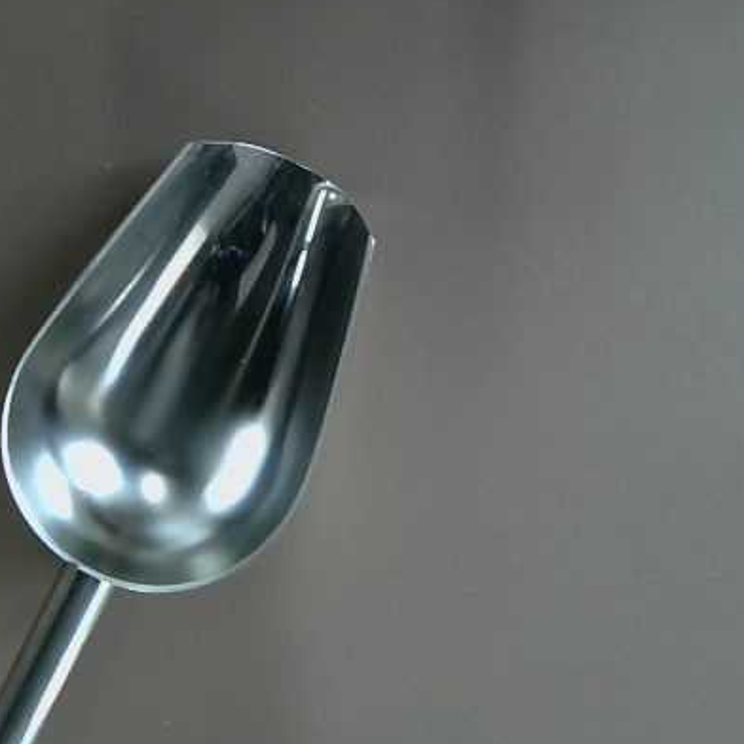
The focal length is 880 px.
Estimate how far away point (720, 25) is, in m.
0.294
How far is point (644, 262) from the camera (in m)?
0.301
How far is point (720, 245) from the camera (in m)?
0.298
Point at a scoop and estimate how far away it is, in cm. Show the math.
Pixel: (169, 395)
Edge pixels: (3, 424), (293, 507)
Apparent size = sqrt((293 - 3)^2 + (507 - 424)^2) = 302 px
Physical size: about 9.3 cm
Depth = focal length * physical size / apparent size = 880 * 9.3 / 302 = 27.1 cm
